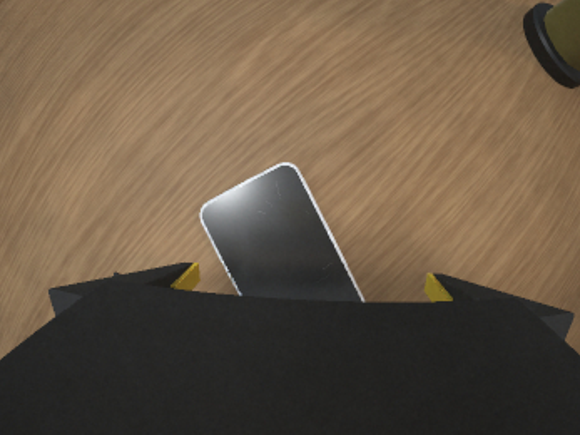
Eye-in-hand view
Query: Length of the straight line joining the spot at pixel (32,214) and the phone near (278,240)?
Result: 8.5 in
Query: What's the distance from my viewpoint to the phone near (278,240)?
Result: 7.0 in
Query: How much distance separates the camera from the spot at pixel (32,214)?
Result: 7.5 in
